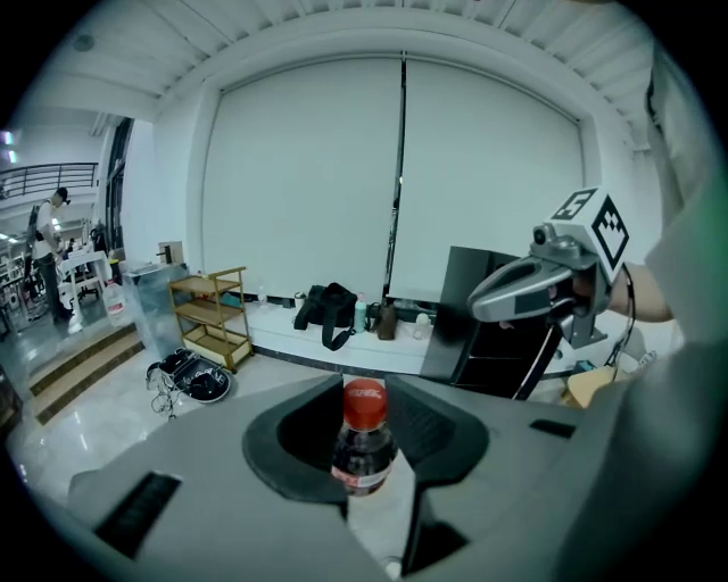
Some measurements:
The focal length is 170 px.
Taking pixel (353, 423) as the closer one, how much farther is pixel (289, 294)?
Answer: 1302 mm
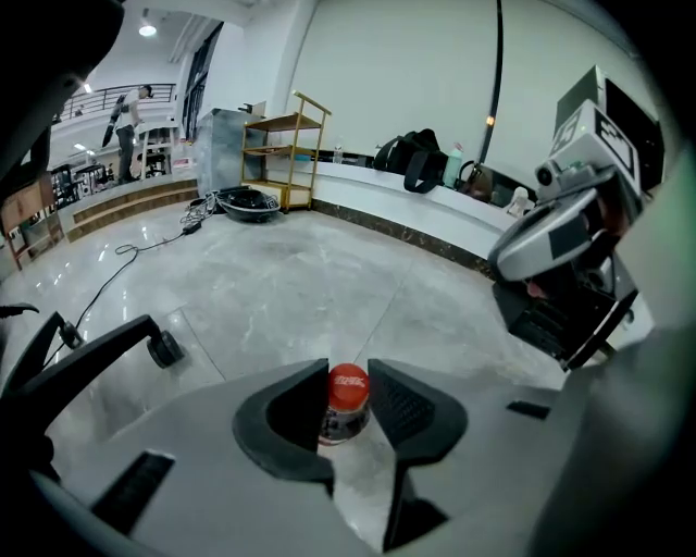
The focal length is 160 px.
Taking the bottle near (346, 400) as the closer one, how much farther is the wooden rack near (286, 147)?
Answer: 801 mm
